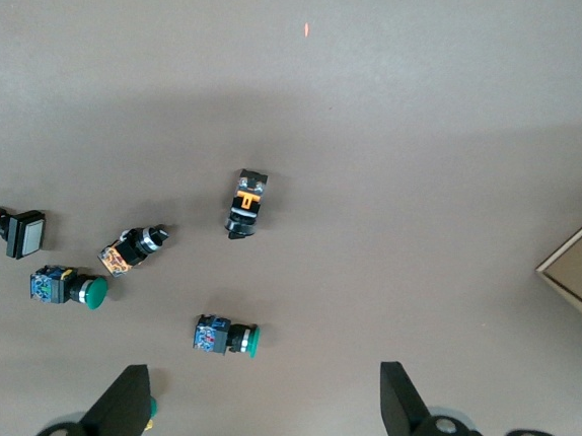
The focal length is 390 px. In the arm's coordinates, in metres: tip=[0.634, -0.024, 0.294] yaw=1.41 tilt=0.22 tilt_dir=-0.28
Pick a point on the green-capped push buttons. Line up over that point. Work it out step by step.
Green-capped push buttons: at (227, 337)
Spot straight below the gripper: (285, 193)
Offset right in the picture ≈ -0.073 m
Offset up in the picture ≈ -0.176 m
Picture right, in the arm's axes = (cos(yaw), sin(yaw)) = (cos(1.41), sin(1.41)) = (0.160, 0.987)
Picture up, in the arm's axes = (-sin(yaw), cos(yaw)) = (-0.987, 0.160)
Move = offset right × picture right + offset up × picture up = -0.073 × (0.160, 0.987) + (-0.176) × (-0.987, 0.160) = (0.162, -0.100) m
Goal = tip + move = (0.634, -0.024) + (0.162, -0.100) = (0.796, -0.124) m
Distance to move = √(0.162² + (-0.100)²) = 0.190 m
Already lined up (within 0.02 m)? 0.190 ≥ 0.02, so no
